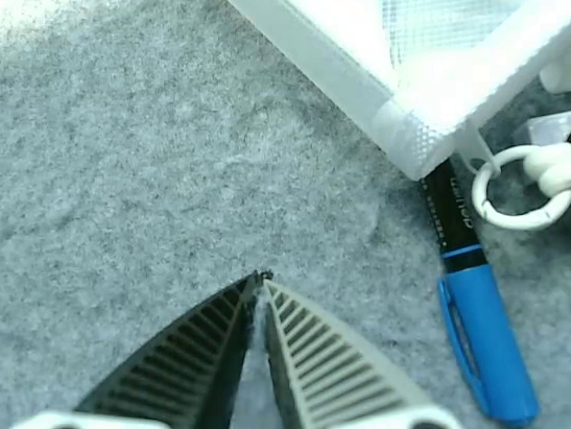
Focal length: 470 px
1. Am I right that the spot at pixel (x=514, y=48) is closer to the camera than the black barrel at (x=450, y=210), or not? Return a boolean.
true
